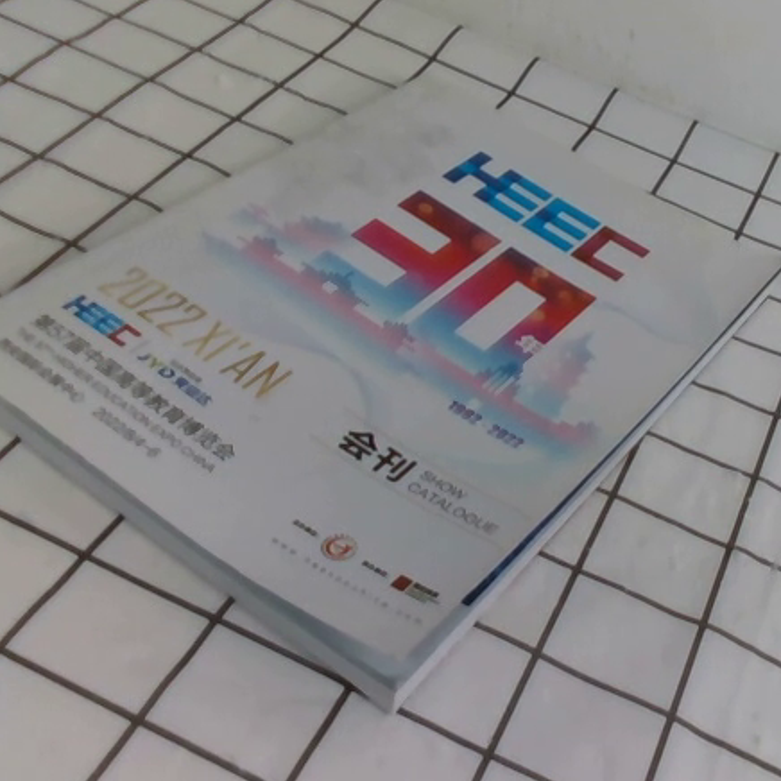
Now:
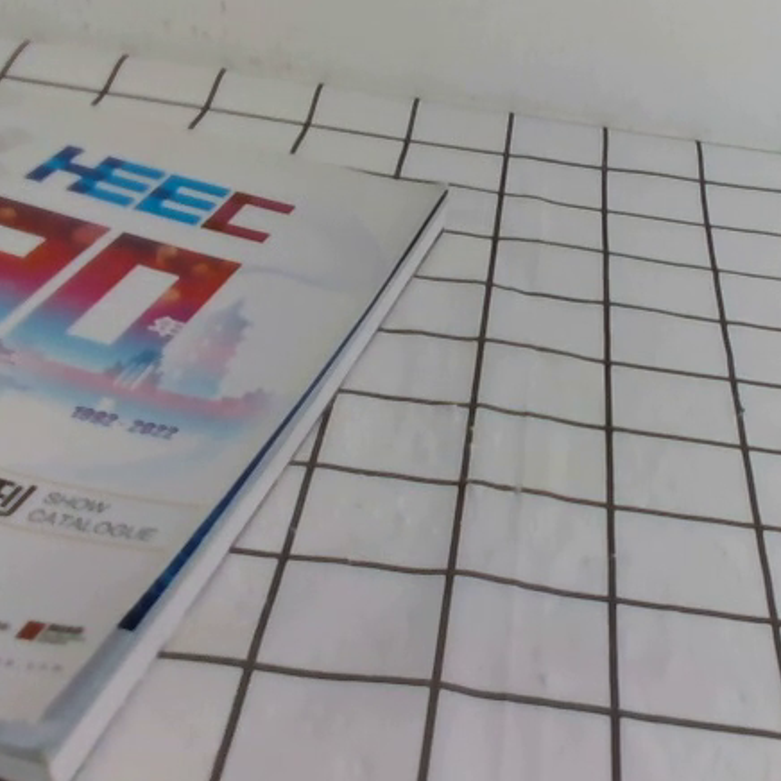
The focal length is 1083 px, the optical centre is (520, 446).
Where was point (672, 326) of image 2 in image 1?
out of view
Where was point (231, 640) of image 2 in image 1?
[527, 628]
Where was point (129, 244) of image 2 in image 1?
[513, 259]
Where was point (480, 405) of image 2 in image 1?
[761, 478]
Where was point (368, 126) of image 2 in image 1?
[726, 173]
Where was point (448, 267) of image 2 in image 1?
[764, 335]
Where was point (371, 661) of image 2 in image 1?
[627, 680]
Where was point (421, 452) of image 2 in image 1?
[703, 508]
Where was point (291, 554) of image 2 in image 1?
[582, 569]
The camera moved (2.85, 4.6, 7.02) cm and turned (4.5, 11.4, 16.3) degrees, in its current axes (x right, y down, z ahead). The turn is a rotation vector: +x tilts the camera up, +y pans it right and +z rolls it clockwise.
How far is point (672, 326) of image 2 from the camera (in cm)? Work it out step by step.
Match in image 1: out of view, so can't triangulate
Depth by eye ≈ 43.0 cm
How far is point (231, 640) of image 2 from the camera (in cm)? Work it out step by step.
Match in image 1: (527, 628)
Lens distortion: small
With the camera's turn undone = (527, 628) rotated by (-4.5, -11.4, -16.3) degrees = (375, 741)
Disparity in x = 375 - 231 = 144 px
Pixels from centre = 375 - 520 = -145 px
Depth = (focal length · move right - pixels from centre · move ahead) / disparity = (1083 · 2.85 - (-145) · 7.02) / 144 = (3086.55 - (-1017.9)) / 144 = 4104.45 / 144 = 28.5 cm
